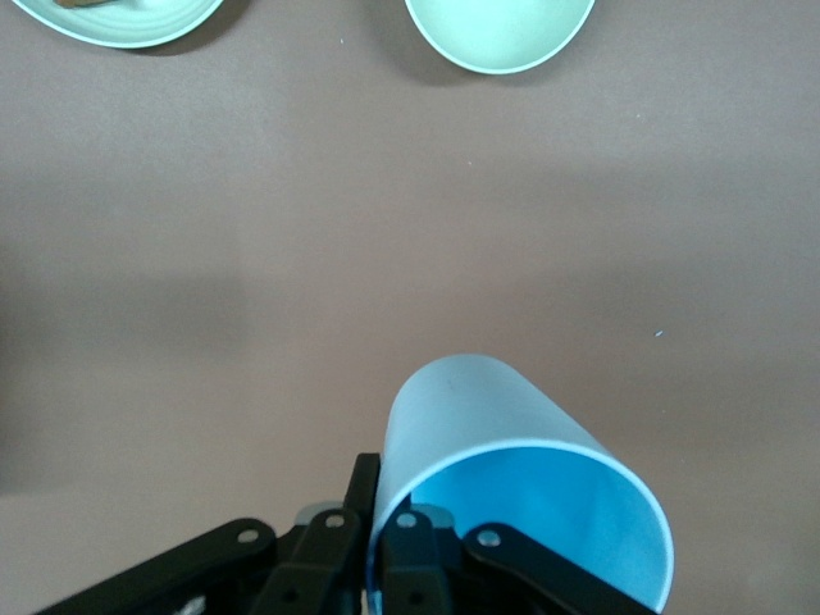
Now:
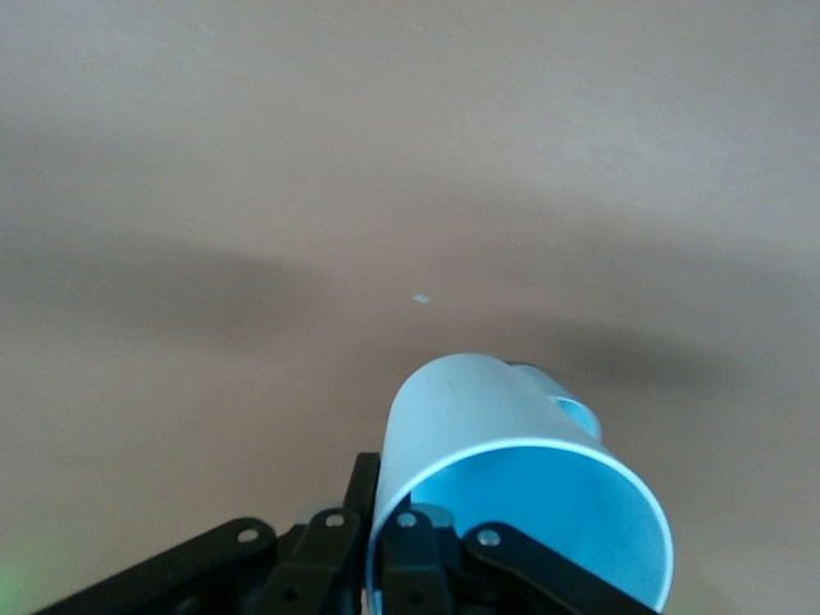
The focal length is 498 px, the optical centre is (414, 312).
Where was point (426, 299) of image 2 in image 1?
[664, 332]
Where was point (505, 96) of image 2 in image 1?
[719, 152]
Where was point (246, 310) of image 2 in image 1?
hidden
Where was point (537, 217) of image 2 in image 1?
[755, 243]
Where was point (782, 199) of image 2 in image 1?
out of view
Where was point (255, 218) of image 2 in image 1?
[519, 298]
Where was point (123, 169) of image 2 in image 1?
[413, 284]
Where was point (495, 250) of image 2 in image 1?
[720, 279]
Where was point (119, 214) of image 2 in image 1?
[412, 320]
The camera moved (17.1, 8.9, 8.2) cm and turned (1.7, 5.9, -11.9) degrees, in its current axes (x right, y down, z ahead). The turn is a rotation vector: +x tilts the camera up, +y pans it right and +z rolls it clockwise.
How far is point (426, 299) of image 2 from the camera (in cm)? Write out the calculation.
In image 1: (664, 332)
Lens distortion: small
Corrected for the turn = (664, 332) rotated by (-1.7, -5.9, 11.9) degrees = (593, 389)
Disparity in x = 593 − 426 = 167 px
Pixels from centre = 593 − 414 = 179 px
Depth = (focal length × move right − pixels from centre × move ahead) ÷ disparity = (498 × 17.1 − 179 × 8.2) ÷ 167 = (8515.8 − 1467.8) ÷ 167 = 7048 ÷ 167 = 42.2 cm
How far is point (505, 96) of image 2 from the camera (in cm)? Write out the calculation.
In image 1: (719, 152)
Lens distortion: small
Corrected for the turn = (719, 152) rotated by (-1.7, -5.9, 11.9) degrees = (674, 233)
Disparity in x = 674 − 505 = 169 px
Pixels from centre = 674 − 414 = 260 px
Depth = (focal length × move right − pixels from centre × move ahead) ÷ disparity = (498 × 17.1 − 260 × 8.2) ÷ 169 = (8515.8 − 2132) ÷ 169 = 6383.8 ÷ 169 = 37.8 cm
